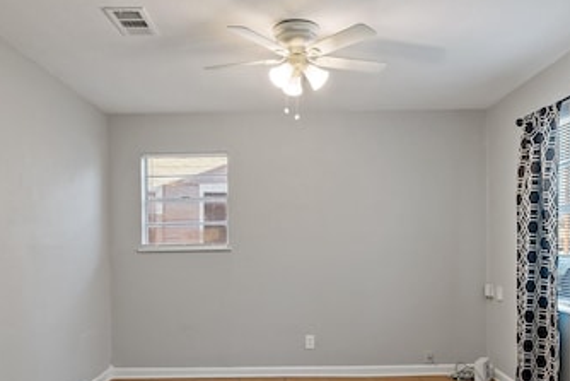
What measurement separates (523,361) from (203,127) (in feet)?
11.5

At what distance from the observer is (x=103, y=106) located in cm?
475

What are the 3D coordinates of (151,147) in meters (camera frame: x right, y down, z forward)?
(-1.31, -0.40, 4.99)

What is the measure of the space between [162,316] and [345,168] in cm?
232

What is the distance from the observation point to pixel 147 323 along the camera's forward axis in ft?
15.7

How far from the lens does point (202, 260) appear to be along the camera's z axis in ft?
15.9

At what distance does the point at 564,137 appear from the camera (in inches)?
142

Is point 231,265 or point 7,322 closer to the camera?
point 7,322

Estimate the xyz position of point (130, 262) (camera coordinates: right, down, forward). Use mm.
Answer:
(-1518, 724, 4857)

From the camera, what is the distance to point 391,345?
4.70m

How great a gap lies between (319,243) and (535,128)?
2123 millimetres

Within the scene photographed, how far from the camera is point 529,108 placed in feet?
13.3

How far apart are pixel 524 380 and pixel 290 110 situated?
310cm

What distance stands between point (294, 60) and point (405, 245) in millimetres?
2473

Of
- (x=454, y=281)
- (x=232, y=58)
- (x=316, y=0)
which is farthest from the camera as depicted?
(x=454, y=281)

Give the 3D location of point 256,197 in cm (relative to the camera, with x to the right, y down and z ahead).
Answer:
(-27, 9, 490)

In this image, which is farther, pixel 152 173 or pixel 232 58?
pixel 152 173

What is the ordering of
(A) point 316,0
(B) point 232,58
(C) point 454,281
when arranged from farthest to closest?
(C) point 454,281, (B) point 232,58, (A) point 316,0

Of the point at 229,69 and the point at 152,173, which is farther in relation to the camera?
the point at 152,173

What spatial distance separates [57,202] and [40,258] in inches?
20.1

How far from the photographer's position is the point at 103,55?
3.49 metres

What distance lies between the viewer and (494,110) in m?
4.81

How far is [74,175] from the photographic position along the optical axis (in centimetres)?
420
